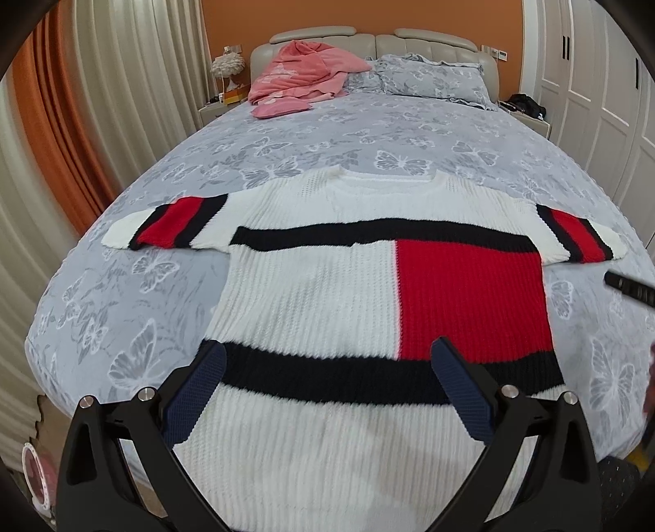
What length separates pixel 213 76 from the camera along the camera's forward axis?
5.400ft

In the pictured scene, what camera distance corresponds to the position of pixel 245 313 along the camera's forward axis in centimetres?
27.0

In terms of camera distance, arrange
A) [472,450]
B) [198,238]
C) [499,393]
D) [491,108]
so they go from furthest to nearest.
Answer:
[491,108]
[198,238]
[472,450]
[499,393]

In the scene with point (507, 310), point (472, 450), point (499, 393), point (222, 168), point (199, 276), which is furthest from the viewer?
point (222, 168)

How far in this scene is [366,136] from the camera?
25.10 inches

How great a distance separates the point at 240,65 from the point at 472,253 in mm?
2248

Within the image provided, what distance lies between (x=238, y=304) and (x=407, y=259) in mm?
211

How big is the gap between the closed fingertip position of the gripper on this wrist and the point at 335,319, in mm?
130

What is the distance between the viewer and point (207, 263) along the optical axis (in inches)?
13.43

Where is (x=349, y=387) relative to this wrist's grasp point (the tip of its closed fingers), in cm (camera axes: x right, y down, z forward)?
(2.1, 7.5, 7.8)

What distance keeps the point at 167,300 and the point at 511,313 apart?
444mm

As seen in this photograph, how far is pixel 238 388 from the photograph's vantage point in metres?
0.21

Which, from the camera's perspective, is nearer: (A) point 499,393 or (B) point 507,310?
(A) point 499,393

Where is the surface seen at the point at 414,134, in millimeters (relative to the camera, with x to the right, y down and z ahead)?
(265, -396, 650)

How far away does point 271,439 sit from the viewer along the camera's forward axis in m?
0.18

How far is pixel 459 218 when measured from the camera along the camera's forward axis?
35.6cm

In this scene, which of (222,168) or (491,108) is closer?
(222,168)

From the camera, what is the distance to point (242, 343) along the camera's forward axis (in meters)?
0.24

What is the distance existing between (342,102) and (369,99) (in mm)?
145

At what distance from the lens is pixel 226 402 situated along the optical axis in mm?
205

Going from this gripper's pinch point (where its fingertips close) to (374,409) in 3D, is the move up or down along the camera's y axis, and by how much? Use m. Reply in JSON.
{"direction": "down", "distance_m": 0.091}

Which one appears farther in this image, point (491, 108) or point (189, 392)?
point (491, 108)

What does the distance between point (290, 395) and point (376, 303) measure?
0.430 feet

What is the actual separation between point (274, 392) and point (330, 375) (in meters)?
0.06

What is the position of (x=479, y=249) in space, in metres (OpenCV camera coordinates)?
(0.214, -0.022, 0.305)

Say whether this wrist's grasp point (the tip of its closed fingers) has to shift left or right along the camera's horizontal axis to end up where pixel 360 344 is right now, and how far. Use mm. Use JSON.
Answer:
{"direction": "right", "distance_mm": 34}

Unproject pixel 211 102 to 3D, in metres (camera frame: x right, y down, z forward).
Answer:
(-1.012, -1.438, 1.700)
